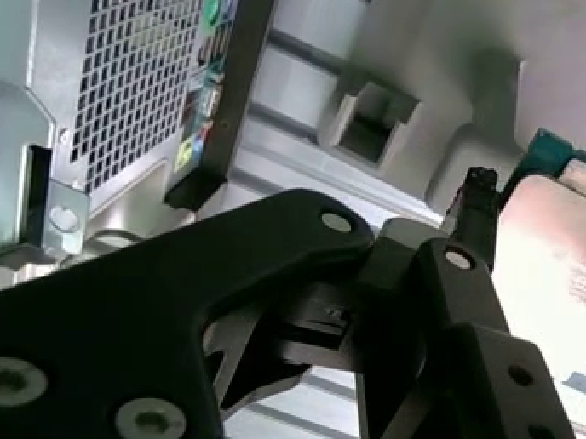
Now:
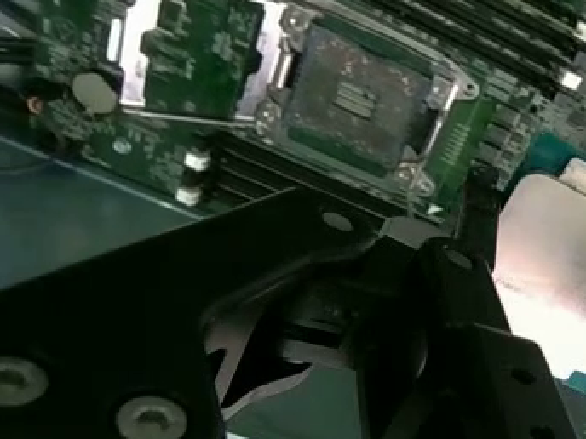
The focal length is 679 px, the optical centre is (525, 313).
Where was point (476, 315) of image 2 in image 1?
on the gripper
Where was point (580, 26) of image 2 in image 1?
out of view
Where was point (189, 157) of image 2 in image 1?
out of view
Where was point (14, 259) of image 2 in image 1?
out of view
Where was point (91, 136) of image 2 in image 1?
out of view
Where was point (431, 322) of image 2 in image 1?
on the gripper
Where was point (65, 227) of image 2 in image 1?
out of view
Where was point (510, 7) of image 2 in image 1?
out of view
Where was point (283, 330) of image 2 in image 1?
on the gripper
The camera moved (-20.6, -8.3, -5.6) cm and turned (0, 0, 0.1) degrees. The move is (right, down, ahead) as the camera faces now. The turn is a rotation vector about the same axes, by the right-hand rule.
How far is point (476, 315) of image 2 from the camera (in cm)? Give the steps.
Same point in image 1: it moves with the camera, so can't triangulate
Estimated depth ≈ 9.6 cm
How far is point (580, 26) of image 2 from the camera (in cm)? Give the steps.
Same point in image 1: out of view, so can't triangulate
Estimated depth ≈ 29.0 cm
